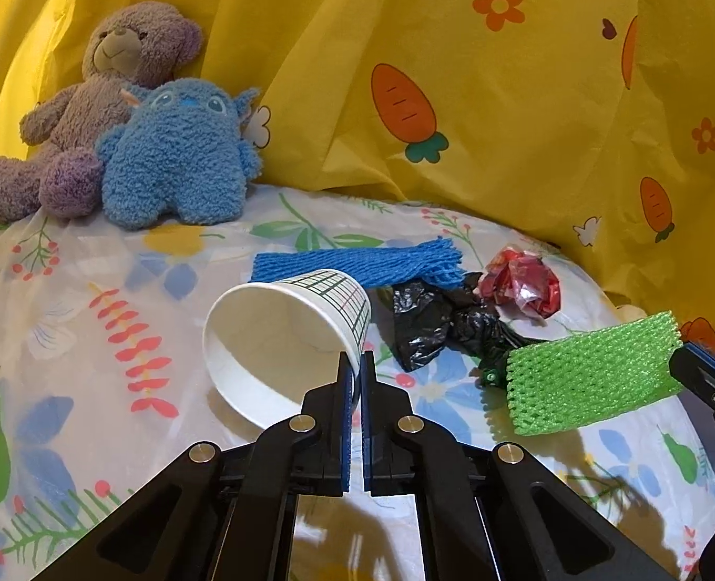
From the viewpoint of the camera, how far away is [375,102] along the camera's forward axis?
1.271ft

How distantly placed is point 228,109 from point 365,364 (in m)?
0.361

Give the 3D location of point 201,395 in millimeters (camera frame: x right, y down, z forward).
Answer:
(-90, 61, 162)

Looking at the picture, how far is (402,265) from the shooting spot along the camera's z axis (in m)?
0.233

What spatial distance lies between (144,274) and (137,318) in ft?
0.171

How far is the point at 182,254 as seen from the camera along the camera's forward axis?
0.255 metres

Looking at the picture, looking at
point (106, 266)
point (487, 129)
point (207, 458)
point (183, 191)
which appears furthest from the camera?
point (487, 129)

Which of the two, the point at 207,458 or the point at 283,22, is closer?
the point at 207,458

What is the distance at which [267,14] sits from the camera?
0.282 m

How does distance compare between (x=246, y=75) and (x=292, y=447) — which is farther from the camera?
(x=246, y=75)

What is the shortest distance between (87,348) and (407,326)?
22.7cm

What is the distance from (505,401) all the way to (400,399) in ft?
0.550

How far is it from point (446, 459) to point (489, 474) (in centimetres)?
1.3

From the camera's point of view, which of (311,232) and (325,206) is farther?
(325,206)

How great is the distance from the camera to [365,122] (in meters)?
0.399

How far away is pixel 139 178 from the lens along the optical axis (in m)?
0.246

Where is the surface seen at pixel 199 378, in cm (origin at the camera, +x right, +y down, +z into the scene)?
(-9.5, 5.3, 17.1)

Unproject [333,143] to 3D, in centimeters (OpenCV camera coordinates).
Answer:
(-3.0, -17.9, 36.1)

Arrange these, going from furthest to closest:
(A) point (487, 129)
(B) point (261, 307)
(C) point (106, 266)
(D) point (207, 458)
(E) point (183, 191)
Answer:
(A) point (487, 129) → (E) point (183, 191) → (C) point (106, 266) → (B) point (261, 307) → (D) point (207, 458)

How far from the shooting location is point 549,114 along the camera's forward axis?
1.067 feet

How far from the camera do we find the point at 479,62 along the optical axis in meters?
0.341

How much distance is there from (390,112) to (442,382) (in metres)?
0.369

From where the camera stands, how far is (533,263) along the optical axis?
0.945 feet
